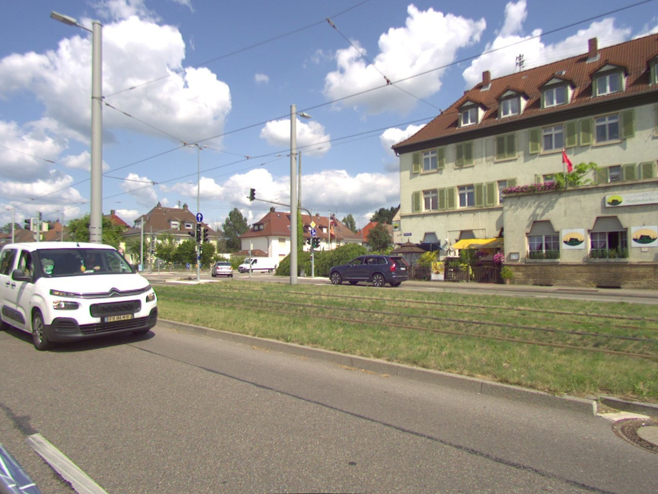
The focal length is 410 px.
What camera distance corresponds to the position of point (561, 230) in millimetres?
21882

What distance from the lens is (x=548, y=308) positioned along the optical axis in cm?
1090

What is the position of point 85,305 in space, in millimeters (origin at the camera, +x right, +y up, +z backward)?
(-4148, -966, -6893)

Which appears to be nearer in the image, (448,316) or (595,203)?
(448,316)

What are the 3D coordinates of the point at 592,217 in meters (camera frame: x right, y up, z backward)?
(13.24, 1.44, -20.96)

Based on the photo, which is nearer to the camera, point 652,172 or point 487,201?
point 652,172

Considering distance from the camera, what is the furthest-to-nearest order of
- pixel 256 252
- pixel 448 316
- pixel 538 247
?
1. pixel 256 252
2. pixel 538 247
3. pixel 448 316

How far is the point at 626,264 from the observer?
65.6 ft

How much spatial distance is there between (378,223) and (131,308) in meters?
59.2

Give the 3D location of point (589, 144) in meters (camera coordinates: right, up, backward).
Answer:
(15.62, 5.97, -24.98)

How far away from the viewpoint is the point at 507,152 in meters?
28.0

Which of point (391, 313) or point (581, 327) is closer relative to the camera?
point (581, 327)

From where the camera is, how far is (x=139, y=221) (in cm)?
6899

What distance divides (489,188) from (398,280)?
1162cm

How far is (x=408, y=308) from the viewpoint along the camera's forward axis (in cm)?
1062

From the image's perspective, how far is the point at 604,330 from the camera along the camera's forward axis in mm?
7721

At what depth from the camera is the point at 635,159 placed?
2356cm

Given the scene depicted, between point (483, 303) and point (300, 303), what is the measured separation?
541 cm

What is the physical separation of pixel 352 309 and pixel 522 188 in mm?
16690

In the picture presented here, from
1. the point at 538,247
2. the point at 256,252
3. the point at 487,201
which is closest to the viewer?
the point at 538,247

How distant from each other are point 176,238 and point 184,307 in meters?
63.3

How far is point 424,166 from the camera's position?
32.3m

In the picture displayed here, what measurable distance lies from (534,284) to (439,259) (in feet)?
19.0
